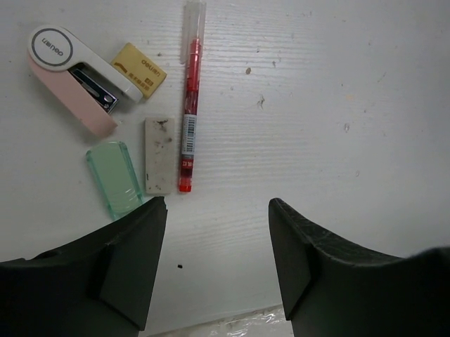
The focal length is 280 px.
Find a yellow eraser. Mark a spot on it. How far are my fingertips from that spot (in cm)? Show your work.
Where the fingertips would meet: pixel (216, 202), depth ≈ 14.9 cm
Yellow eraser: pixel (131, 63), depth ≈ 18.3 cm
Ahead = object depth − fingertip depth = 18.3 − 14.9 = 3.4 cm
Right of the fingertips ≈ -5.8 cm
Down from the fingertips ≈ -8.9 cm
Straight-line distance = √(ahead² + right² + down²) = √(3.4² + (-5.8)² + (-8.9)²) = 11.2 cm
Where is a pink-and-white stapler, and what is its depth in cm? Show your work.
Position in the image: (60, 59)
Edges: (58, 97), (96, 54)
Size in pixels = √((96 − 58)² + (97 − 54)²) = 57 px
Physical size ≈ 3.4 cm
Depth = focal length × physical size ÷ size in pixels = 280 × 3.4 ÷ 57 = 16.7 cm
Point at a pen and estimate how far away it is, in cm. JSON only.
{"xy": [193, 22], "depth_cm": 20.5}
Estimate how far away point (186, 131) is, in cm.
20.3
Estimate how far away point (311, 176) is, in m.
0.25
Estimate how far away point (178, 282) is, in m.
0.22
